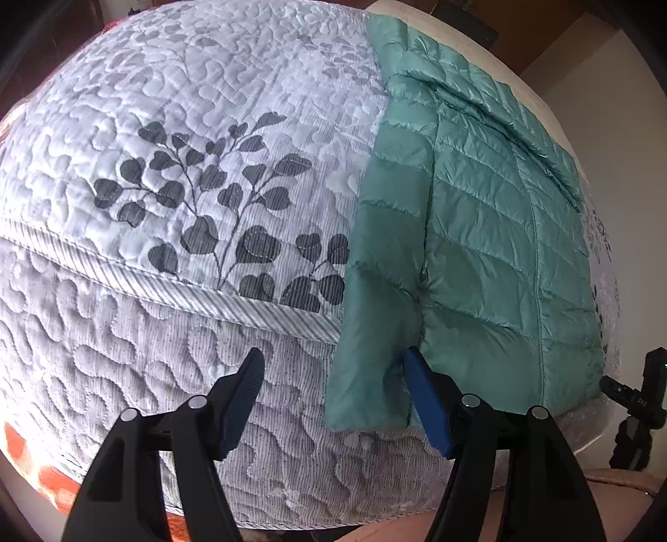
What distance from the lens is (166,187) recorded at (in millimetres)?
142

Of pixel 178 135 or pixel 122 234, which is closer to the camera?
pixel 122 234

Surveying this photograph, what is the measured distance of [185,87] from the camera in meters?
0.14

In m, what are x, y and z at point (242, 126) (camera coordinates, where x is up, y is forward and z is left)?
(0.135, 0.179, 0.077)

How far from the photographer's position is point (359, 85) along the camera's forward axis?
0.736ft

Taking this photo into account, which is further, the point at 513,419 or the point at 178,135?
the point at 178,135

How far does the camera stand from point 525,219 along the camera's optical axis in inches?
7.85

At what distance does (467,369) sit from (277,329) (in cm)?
11.2

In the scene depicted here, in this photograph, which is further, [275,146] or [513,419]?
[275,146]

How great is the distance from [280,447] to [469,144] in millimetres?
290

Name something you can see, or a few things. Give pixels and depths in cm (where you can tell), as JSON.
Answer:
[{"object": "quilted bedspread", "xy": [187, 137], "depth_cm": 15.4}, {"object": "black tripod", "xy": [638, 399]}]

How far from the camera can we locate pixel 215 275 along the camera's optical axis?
0.14 m

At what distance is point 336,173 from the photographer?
0.18 metres

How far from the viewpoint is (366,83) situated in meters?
0.23

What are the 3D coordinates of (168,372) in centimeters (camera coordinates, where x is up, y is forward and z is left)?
(-5.1, 12.1, 9.7)

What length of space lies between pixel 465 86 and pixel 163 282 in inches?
13.91

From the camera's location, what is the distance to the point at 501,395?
128 mm

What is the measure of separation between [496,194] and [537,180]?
13.7 centimetres
